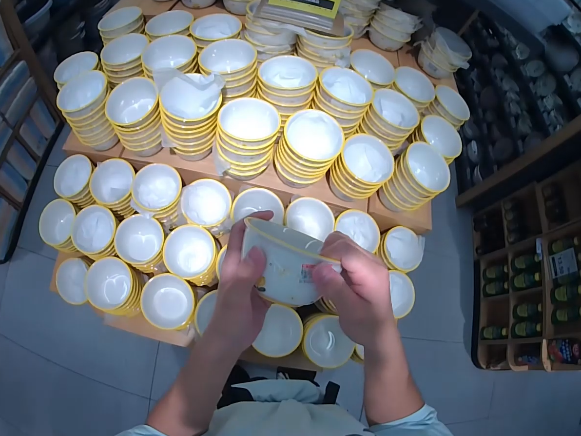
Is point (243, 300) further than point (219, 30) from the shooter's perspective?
No

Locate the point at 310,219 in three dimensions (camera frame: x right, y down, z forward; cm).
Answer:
(4.8, 0.3, 71.4)

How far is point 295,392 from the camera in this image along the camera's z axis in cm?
47.8

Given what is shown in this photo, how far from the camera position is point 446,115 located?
0.660 meters

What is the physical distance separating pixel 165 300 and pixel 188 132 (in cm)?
36.2

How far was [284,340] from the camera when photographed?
2.096ft

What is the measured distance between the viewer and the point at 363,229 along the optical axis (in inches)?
28.63

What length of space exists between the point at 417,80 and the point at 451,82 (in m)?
0.162

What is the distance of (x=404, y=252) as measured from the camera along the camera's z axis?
29.74 inches

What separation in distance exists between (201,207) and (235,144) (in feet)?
0.763

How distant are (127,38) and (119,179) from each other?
1.155 feet

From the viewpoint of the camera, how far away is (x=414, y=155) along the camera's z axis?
62.7 centimetres

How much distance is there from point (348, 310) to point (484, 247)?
2289mm

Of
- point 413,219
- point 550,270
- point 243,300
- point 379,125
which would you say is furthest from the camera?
point 550,270

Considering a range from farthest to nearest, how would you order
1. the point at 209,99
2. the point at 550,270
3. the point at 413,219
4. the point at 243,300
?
the point at 550,270
the point at 413,219
the point at 209,99
the point at 243,300

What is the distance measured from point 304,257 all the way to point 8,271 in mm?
2104

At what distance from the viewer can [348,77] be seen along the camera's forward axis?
599mm

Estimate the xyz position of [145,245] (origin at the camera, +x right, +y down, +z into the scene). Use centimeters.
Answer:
(-33.7, 5.9, 63.3)

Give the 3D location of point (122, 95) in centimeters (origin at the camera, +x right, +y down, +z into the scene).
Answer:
(-33.8, -25.8, 50.2)

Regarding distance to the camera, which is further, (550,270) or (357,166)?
(550,270)

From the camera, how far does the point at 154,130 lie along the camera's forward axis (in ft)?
1.842

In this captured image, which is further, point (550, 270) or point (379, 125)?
point (550, 270)

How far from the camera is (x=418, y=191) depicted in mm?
595
